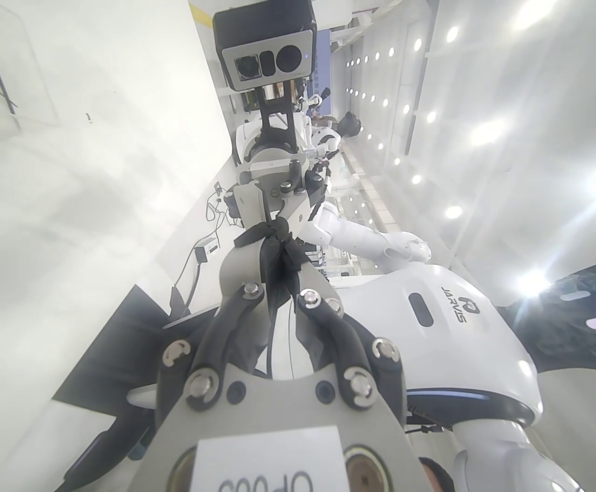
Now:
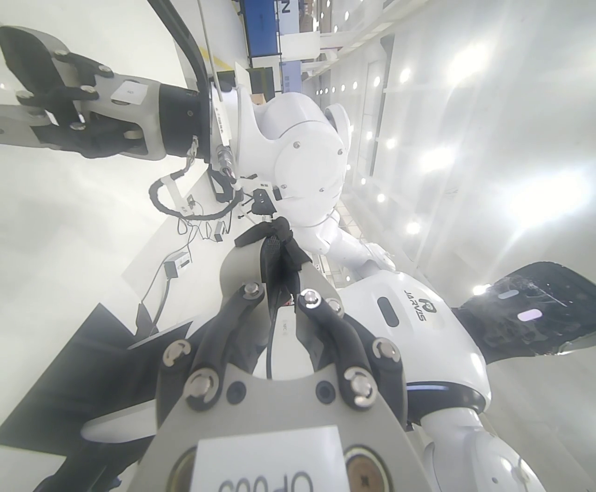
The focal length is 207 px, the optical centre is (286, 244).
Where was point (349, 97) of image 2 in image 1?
[384, 66]
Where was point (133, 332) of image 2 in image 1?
[167, 313]
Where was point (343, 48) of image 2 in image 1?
[379, 9]
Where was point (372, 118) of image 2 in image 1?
[410, 88]
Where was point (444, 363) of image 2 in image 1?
[486, 370]
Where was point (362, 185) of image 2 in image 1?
[396, 166]
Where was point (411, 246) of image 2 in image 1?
[450, 232]
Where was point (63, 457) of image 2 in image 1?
[114, 417]
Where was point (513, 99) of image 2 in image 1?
out of view
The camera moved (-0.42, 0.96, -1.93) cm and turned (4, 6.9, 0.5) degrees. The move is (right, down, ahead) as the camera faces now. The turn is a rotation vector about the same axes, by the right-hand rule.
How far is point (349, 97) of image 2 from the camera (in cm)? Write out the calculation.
Match in image 1: (384, 66)
Lens distortion: small
Without the rotation = (384, 66) rotated by (-4, -6.9, -0.5) degrees = (349, 96)
Shift in y = 96 - 97 = -1 px, too small to triangulate
Depth ≈ 636.4 cm
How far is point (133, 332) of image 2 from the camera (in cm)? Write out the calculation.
Match in image 1: (167, 313)
Lens distortion: small
Without the rotation = (167, 313) rotated by (-4, -6.9, -0.5) degrees = (128, 337)
Shift in x = 128 - 133 = -5 px, too small to triangulate
Depth ≈ 73.2 cm
